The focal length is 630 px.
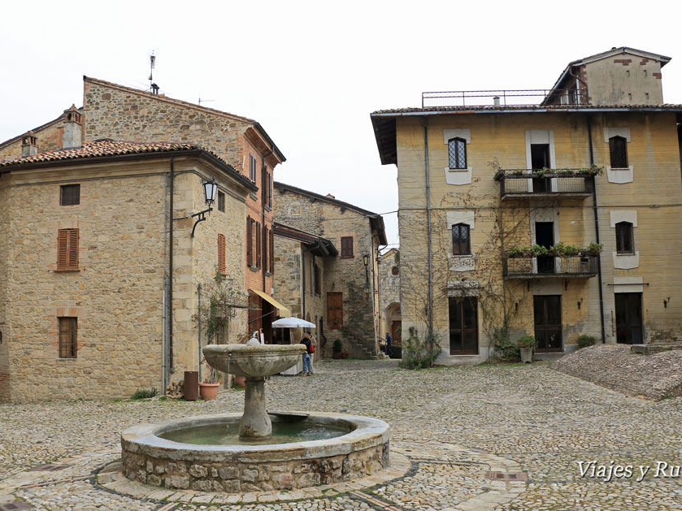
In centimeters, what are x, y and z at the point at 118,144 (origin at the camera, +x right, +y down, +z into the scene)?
(-659, -329, 1839)

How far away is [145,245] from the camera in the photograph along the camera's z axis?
53.6ft

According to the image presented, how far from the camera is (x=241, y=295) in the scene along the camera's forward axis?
1964 centimetres

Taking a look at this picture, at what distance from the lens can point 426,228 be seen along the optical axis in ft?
74.4

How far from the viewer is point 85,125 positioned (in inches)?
894

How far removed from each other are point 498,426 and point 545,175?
13711 millimetres

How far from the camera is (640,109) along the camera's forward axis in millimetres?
22577

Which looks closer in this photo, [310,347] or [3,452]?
[3,452]

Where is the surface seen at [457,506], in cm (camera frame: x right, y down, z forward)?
(108, 233, 582)

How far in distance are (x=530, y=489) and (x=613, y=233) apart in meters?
18.4

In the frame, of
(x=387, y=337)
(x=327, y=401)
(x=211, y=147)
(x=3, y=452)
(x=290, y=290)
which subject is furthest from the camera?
(x=387, y=337)

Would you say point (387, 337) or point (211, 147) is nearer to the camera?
point (211, 147)

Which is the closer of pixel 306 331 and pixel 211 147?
pixel 211 147

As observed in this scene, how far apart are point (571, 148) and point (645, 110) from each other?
281 centimetres

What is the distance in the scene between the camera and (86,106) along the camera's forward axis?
74.7 ft

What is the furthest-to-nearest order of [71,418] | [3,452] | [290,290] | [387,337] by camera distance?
[387,337], [290,290], [71,418], [3,452]

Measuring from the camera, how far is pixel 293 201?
1378 inches

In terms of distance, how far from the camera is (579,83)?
2566cm

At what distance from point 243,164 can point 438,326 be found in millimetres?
8905

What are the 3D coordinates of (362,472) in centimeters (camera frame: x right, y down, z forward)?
(22, 231, 667)

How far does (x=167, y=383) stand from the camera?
15.8 meters

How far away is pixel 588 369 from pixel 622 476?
10.6 m

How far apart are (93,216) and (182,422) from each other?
32.6ft
